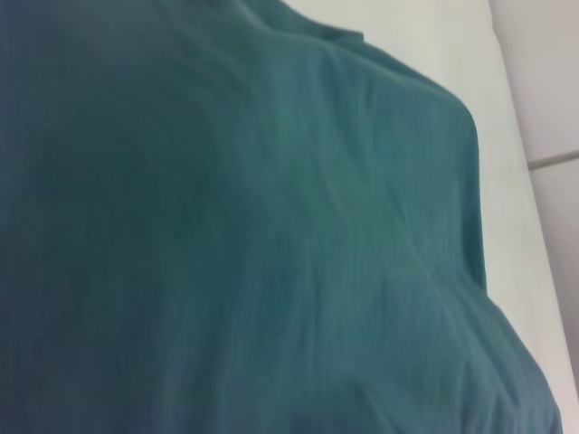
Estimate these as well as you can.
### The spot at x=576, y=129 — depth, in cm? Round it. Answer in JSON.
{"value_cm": 69}

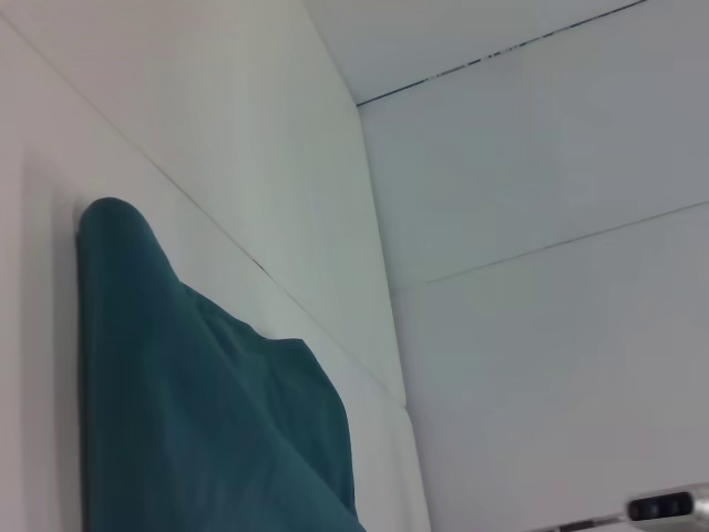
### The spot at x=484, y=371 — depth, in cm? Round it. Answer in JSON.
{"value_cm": 94}

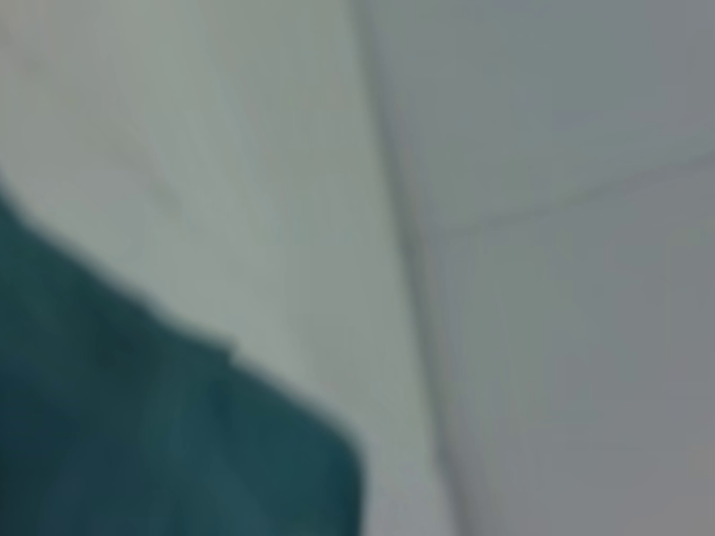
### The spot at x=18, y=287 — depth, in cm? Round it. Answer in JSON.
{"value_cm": 40}

